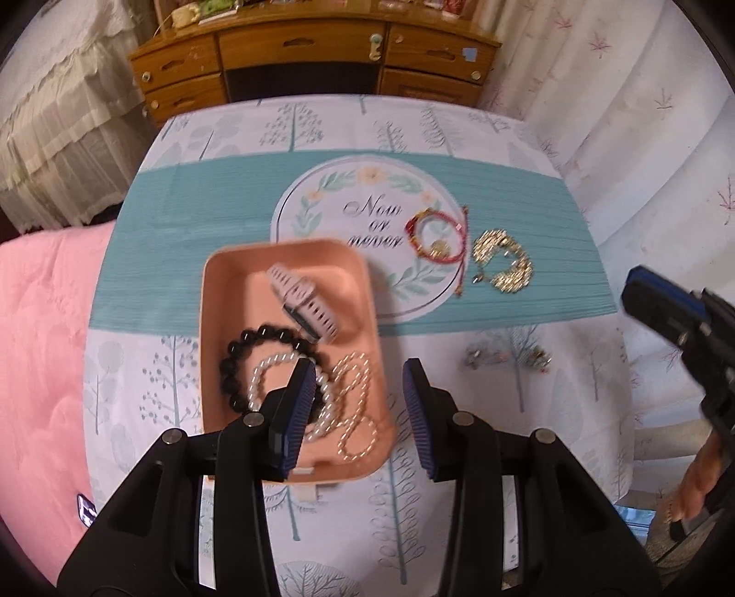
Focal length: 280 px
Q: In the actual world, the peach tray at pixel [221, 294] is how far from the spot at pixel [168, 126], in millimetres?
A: 370 mm
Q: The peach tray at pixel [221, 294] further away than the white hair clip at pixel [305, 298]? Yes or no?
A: yes
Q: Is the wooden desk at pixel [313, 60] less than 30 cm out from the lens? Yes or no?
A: no
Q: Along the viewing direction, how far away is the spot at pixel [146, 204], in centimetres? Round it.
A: Approximately 27 cm.
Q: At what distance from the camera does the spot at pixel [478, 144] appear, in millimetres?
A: 354 mm.
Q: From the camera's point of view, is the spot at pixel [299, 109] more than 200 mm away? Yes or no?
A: yes
